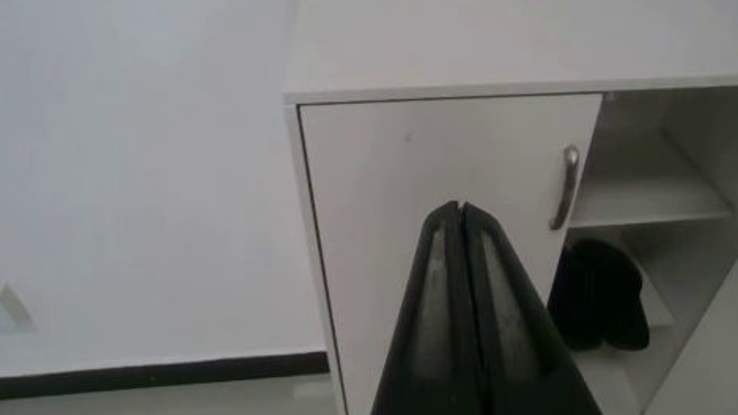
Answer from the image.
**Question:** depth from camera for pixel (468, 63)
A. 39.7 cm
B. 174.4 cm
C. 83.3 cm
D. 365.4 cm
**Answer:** A

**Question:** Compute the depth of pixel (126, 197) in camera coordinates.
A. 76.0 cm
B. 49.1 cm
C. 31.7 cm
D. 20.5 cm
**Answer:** A

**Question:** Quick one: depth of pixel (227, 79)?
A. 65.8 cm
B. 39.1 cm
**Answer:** A

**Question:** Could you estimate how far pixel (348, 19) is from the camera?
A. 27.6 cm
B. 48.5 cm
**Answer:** B

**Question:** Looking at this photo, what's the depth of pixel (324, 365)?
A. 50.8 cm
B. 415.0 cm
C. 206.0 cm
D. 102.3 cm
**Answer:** D

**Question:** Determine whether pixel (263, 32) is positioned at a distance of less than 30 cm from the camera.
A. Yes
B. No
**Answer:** B

